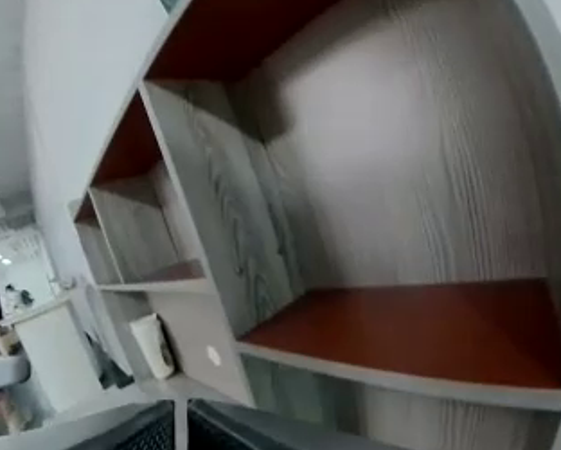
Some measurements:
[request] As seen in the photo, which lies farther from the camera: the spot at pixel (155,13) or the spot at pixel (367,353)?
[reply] the spot at pixel (155,13)
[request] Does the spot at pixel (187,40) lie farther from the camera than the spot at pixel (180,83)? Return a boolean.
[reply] false
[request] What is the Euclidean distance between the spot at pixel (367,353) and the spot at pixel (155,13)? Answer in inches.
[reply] 22.9in
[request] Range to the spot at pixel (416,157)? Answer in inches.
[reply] 9.7in
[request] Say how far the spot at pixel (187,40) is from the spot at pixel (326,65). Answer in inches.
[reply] 5.3in
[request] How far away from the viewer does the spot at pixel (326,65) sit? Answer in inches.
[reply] 10.5in
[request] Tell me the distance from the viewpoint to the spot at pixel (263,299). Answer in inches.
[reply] 11.4in
